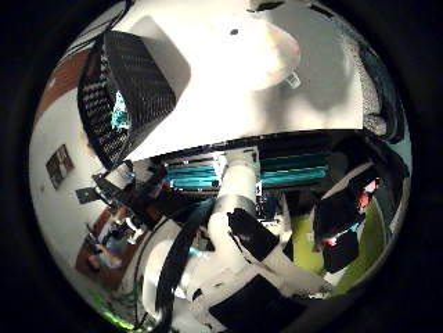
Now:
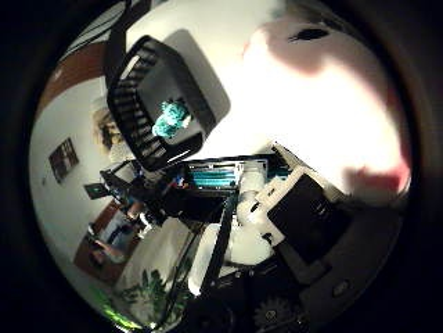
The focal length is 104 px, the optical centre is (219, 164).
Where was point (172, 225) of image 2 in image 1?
[172, 228]
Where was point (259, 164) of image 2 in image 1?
[246, 154]
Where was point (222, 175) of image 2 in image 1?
[201, 173]
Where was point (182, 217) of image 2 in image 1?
[176, 220]
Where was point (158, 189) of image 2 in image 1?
[143, 191]
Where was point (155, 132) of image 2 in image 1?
[113, 123]
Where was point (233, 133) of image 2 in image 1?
[199, 110]
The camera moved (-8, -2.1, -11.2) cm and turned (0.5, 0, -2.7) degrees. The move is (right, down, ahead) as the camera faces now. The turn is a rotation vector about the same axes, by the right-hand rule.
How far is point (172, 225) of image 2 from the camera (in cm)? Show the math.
Match in image 1: (172, 228)
Lens distortion: too large to triangulate
Depth: about 205.5 cm
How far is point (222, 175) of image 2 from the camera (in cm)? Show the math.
Match in image 1: (201, 173)
Lens distortion: small
Without the rotation = (201, 173) rotated by (-0.5, 0, 2.7) degrees = (201, 173)
Disparity in x = 201 - 222 = -21 px
Pixels from centre = 201 - 219 = -18 px
Depth = (focal length * move right - pixels from centre * move ahead) / disparity = (104 * (-8) - (-18) * (-11.2)) / (-21) = (-832 - 201.6) / (-21) = -1033.6 / (-21) = 49.2 cm
